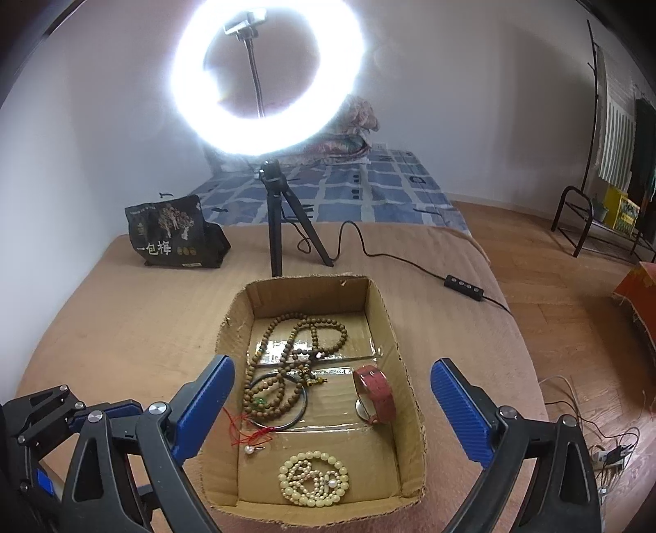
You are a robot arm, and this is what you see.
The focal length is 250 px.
Estimate depth: the small tripod located at (279, 229).

35.5 cm

the red-strapped watch located at (374, 393) or the cardboard box located at (303, 291) nearer to camera

The red-strapped watch

How far off is the black printed bag located at (172, 233) from whoever took this picture?

41.9 cm

Report the depth value at the spot at pixel (181, 377).

27.1 cm

Are the camera and the spot at pixel (238, 435) separated by more than 10 cm? Write 1 for yes and 0 for no.

1

